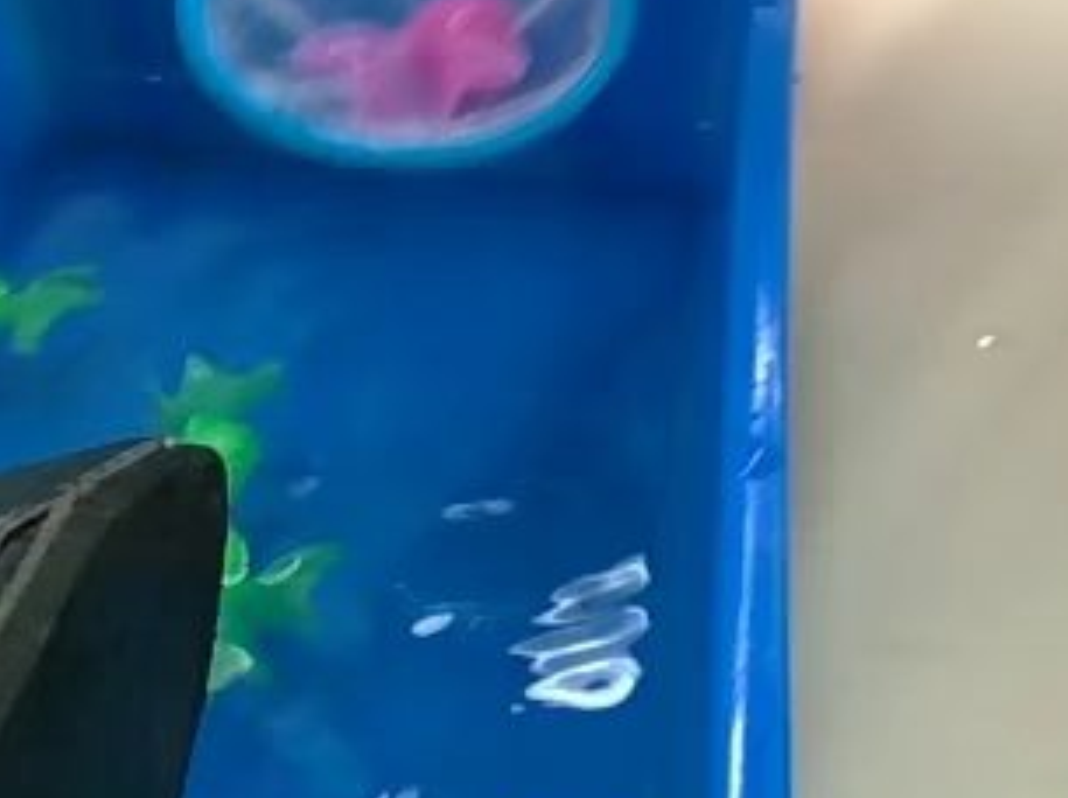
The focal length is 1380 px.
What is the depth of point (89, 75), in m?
0.31
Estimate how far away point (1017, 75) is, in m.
0.40
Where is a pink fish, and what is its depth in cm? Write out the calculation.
Pixel: (456, 54)
Edge pixels: (343, 86), (521, 33)
Size in the image = sqrt((521 - 343)^2 + (86 - 33)^2) = 186 px
Real size ≈ 3.5 cm
Distance = focal length * real size / size in the image = 1380 * 3.5 / 186 = 26.0 cm
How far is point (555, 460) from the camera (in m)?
0.28
